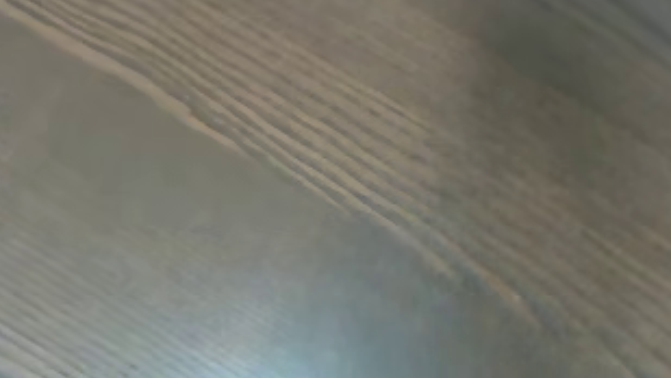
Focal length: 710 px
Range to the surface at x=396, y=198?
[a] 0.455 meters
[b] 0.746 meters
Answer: [a] 0.455 meters
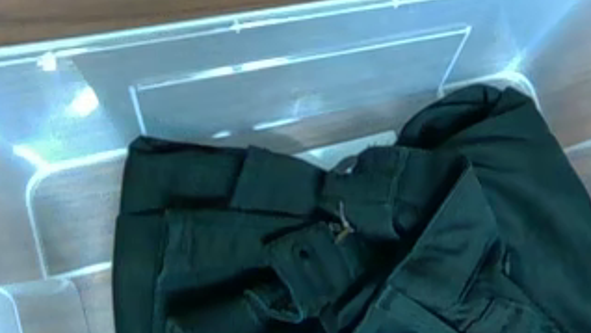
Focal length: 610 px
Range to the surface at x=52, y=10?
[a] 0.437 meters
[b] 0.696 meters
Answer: [a] 0.437 meters
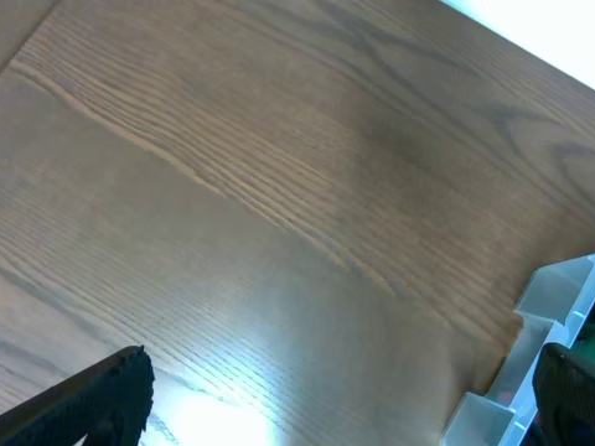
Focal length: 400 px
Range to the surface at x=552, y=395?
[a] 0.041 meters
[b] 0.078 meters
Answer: [b] 0.078 meters
